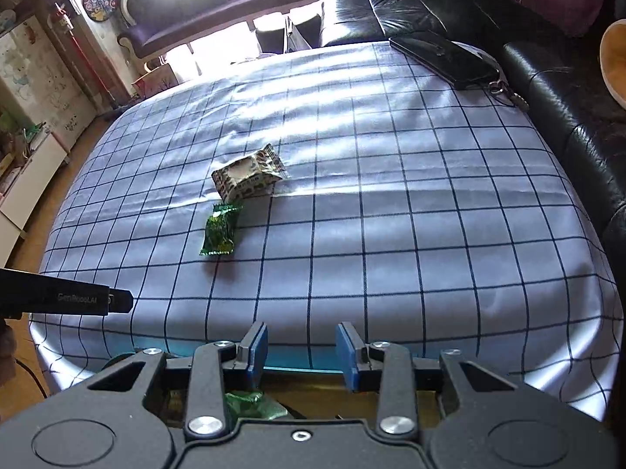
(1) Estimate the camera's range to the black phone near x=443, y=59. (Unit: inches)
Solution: I'd estimate 13.6 inches.
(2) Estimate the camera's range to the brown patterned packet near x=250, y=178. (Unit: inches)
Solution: I'd estimate 11.8 inches.
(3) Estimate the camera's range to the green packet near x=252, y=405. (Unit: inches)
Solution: I'd estimate 8.3 inches.
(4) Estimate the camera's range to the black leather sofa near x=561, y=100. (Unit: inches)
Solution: I'd estimate 24.5 inches.
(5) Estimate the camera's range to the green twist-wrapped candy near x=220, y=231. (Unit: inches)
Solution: I'd estimate 10.9 inches.
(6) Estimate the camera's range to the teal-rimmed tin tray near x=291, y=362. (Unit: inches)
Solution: I'd estimate 9.0 inches.
